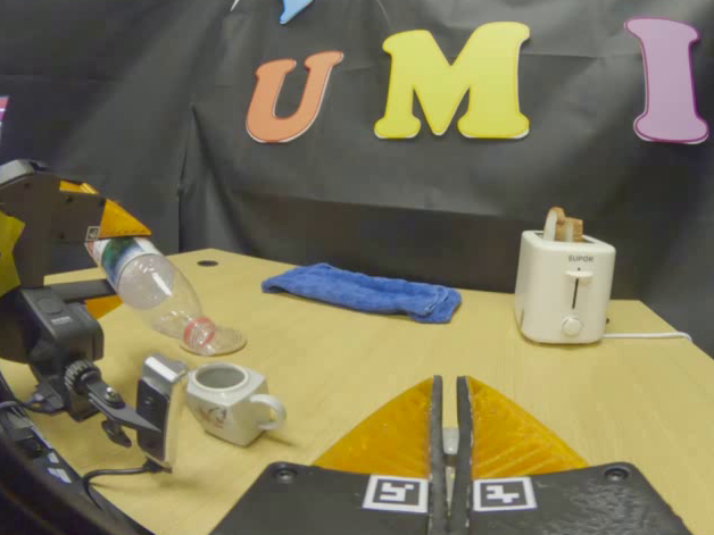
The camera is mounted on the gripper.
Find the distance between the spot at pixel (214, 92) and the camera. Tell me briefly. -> About 98.7 cm.
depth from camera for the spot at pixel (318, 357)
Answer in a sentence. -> The depth is 43.0 cm.
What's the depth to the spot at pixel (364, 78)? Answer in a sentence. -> It's 75.0 cm away.
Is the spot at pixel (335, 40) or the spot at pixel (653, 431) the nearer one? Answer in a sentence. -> It looks like the spot at pixel (653, 431) is nearer.
